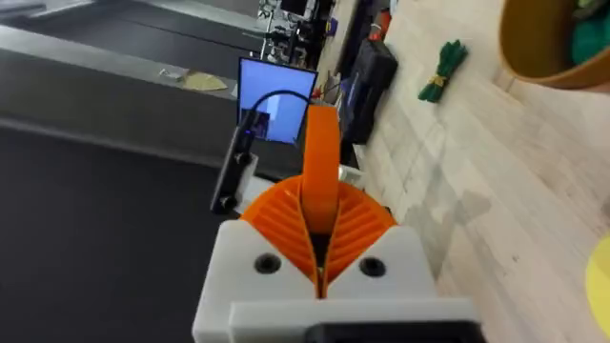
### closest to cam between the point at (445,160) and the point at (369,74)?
point at (445,160)

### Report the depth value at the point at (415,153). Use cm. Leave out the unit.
60.7

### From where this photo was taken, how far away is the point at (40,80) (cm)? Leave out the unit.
318.2

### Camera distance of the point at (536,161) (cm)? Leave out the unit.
34.3

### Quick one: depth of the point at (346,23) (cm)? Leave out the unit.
236.0

